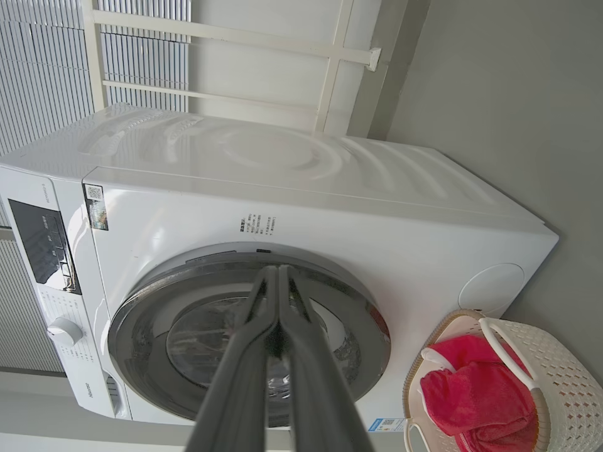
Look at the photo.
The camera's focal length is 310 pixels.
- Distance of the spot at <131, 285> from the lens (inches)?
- 17.4 in.
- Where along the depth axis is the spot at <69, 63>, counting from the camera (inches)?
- 43.6 in.
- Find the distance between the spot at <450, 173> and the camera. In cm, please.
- 69.4 cm.
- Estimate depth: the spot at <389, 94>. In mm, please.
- 1141 mm.
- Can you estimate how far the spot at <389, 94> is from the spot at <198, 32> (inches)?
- 27.4 in.
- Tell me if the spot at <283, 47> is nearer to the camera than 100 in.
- Yes.
